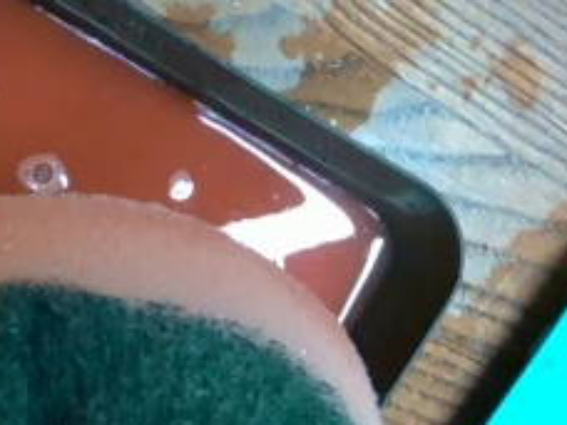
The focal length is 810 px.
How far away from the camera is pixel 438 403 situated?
0.981 feet

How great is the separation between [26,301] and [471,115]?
238 mm

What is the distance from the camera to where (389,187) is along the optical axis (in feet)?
0.869

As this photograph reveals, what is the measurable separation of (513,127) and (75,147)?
15.0cm

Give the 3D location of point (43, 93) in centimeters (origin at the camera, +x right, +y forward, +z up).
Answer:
(-7.7, 25.5, 3.9)

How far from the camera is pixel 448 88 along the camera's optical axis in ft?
0.974

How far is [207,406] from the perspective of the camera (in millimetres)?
87

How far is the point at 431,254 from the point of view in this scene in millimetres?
265

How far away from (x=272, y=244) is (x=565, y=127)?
0.360ft

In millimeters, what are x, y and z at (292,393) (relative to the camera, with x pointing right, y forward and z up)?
(1, 91, -20)

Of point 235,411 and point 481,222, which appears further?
point 481,222

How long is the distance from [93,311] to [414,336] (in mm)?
185

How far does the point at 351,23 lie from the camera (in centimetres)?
28.7

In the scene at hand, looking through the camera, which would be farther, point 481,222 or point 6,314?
point 481,222

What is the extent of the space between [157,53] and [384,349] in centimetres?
11.8

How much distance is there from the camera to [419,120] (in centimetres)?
29.4

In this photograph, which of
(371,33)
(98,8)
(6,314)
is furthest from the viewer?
(371,33)

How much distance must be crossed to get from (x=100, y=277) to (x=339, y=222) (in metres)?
0.203

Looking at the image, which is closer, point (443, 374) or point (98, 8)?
point (98, 8)

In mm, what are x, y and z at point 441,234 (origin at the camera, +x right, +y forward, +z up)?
(45, 258, -7)

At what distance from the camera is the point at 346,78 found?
0.287 metres

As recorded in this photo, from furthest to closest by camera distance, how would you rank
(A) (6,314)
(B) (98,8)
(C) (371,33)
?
1. (C) (371,33)
2. (B) (98,8)
3. (A) (6,314)

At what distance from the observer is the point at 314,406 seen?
3.62 inches
